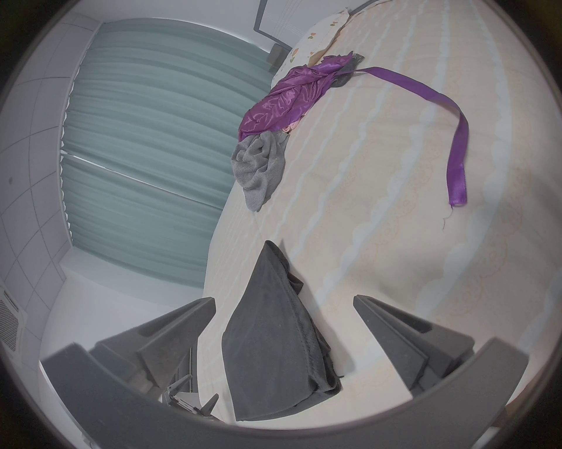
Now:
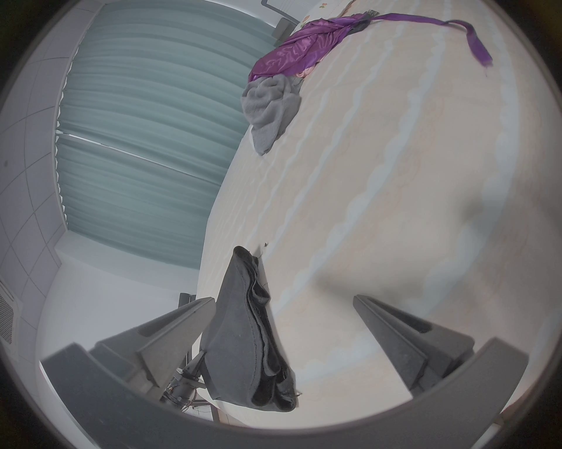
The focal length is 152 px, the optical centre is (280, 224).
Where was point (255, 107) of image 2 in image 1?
[244, 172]
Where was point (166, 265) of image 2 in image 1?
[170, 283]
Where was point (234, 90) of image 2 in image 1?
[231, 118]
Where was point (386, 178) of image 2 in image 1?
[320, 303]
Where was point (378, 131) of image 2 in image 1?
[326, 257]
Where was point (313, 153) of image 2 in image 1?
[286, 247]
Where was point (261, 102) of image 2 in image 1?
[249, 168]
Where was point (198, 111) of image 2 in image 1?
[197, 139]
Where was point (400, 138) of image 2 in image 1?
[336, 275]
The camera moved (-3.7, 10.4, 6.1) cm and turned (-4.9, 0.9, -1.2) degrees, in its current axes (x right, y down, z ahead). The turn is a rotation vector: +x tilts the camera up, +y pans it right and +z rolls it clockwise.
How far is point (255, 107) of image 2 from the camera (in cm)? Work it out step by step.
Same point in image 1: (244, 172)
Lens distortion: too large to triangulate
Estimated depth ≈ 29.1 cm
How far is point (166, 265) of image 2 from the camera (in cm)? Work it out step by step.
Same point in image 1: (170, 283)
Lens distortion: too large to triangulate
Estimated depth ≈ 207.8 cm
